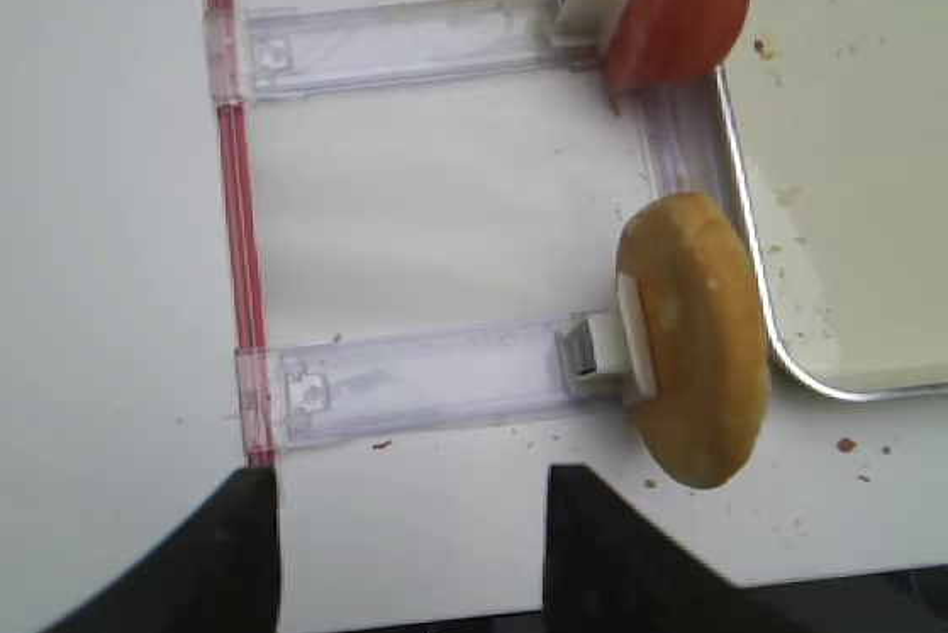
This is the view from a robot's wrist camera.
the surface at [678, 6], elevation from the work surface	4.9 cm
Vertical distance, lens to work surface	31.1 cm
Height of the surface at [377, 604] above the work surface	0.0 cm
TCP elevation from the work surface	18.7 cm
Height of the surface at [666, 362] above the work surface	5.9 cm
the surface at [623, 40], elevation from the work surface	3.3 cm
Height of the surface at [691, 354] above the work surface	7.6 cm
